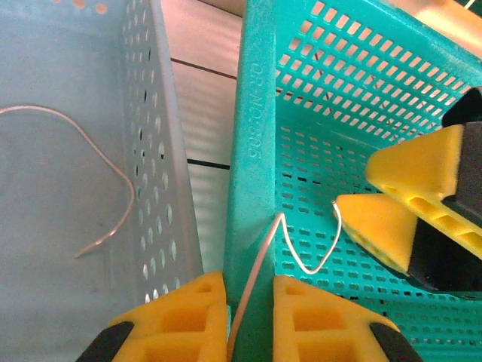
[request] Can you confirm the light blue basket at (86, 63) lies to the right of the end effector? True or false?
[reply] false
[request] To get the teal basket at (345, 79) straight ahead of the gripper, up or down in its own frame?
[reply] up
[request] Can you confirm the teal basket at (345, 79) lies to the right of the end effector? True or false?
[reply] true
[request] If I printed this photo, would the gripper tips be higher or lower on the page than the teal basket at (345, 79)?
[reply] lower
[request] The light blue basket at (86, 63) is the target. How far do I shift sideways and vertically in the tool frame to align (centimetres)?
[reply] left by 11.4 cm and up by 5.4 cm
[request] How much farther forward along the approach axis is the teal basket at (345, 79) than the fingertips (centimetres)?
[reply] 17.1 cm
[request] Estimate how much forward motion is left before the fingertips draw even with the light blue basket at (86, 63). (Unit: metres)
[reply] 0.161 m
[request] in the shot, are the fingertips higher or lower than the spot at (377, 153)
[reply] lower
